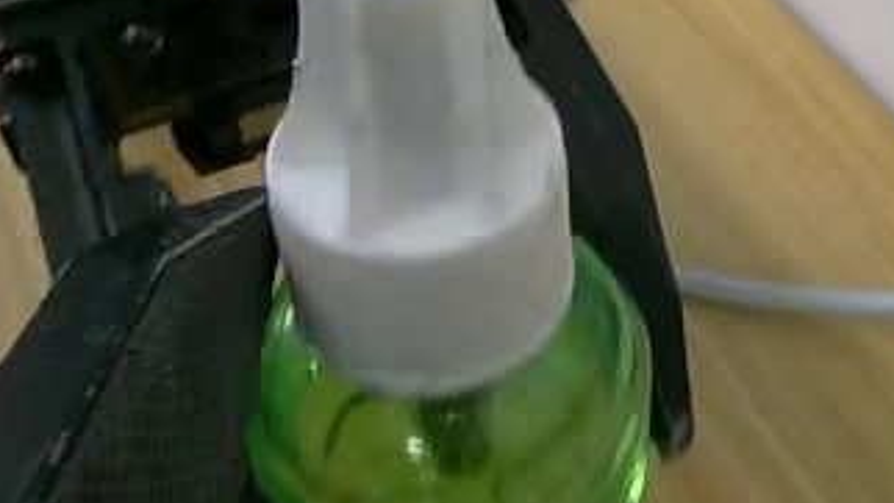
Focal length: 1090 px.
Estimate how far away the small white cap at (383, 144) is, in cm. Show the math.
Actual size: about 2.4 cm
Opposite edges: (267, 154), (558, 131)
Size in pixels = sqrt((558 - 267)^2 + (154 - 131)^2) = 292 px
Depth = focal length * actual size / size in pixels = 1090 * 2.4 / 292 = 9.0 cm
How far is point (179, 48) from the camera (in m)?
0.14
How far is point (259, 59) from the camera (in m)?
0.15
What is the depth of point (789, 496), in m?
0.28
